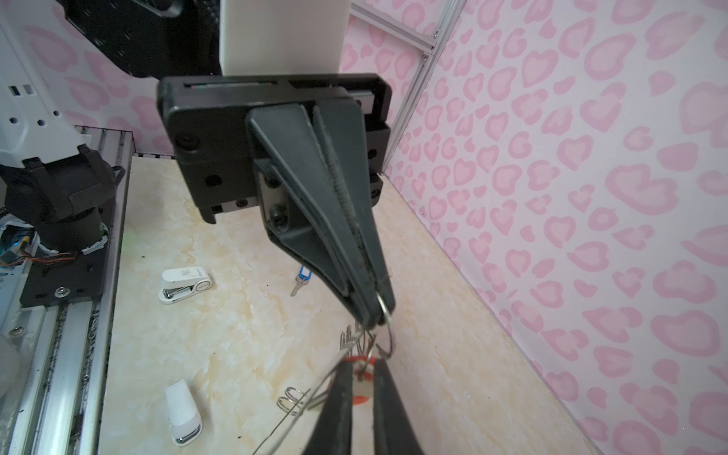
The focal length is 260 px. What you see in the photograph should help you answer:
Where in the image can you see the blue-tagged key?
(302, 278)

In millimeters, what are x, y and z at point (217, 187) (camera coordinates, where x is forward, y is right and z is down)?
(117, -66, -18)

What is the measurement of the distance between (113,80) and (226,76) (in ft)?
2.159

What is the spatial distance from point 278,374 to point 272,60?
1.244ft

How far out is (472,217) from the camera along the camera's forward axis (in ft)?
2.327

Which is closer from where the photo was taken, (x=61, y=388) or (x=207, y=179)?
(x=207, y=179)

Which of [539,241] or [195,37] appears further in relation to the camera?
[539,241]

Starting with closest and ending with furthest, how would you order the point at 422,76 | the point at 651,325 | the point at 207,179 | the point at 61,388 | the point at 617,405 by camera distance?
the point at 207,179, the point at 61,388, the point at 651,325, the point at 617,405, the point at 422,76

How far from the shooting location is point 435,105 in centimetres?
79.7

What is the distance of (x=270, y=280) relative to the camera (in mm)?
467

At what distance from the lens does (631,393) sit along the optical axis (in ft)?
1.539

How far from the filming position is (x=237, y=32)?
0.096 m

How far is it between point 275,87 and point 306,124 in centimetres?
2.4

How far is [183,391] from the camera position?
11.44 inches

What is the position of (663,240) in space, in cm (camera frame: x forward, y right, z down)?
(43.3, 51.3, 1.9)

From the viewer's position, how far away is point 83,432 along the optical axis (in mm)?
264

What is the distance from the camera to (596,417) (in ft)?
1.669

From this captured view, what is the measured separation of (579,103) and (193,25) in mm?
665
